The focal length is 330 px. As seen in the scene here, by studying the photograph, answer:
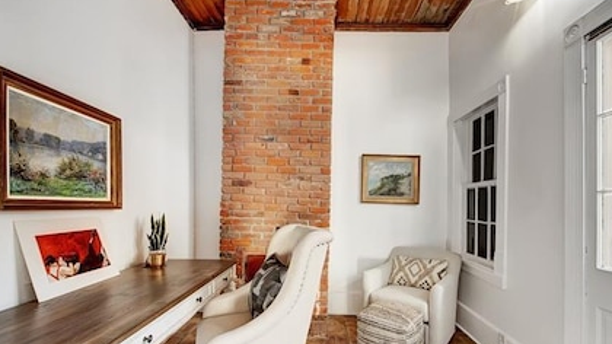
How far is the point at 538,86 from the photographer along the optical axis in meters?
2.05

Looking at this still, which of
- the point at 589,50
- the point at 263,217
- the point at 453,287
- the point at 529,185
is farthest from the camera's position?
the point at 263,217

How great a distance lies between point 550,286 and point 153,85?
10.3 feet

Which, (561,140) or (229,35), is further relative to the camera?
(229,35)

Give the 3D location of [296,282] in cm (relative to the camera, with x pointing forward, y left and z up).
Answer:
(159, 4, -56)

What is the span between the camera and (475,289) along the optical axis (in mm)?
2655

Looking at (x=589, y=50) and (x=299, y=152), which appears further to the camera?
(x=299, y=152)

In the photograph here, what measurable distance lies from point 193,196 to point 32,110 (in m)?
1.94

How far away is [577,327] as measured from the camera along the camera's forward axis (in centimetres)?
157

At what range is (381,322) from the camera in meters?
2.05

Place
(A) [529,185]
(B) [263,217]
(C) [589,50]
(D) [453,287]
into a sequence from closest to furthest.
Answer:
(C) [589,50] < (A) [529,185] < (D) [453,287] < (B) [263,217]

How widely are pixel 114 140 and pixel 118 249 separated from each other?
71 centimetres

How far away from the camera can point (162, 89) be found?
9.56 ft

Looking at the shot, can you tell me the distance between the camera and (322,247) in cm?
168

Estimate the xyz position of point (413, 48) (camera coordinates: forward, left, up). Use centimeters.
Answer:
(356, -115, 128)

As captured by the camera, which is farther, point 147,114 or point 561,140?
point 147,114

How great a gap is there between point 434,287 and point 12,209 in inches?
100

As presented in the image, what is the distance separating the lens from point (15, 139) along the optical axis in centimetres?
148

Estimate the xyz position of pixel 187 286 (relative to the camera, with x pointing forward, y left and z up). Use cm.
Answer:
(174, 64, -63)

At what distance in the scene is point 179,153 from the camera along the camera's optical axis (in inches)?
126

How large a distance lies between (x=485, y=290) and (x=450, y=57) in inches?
92.8

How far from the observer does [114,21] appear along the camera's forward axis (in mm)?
2256

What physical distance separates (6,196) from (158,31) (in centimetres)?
193
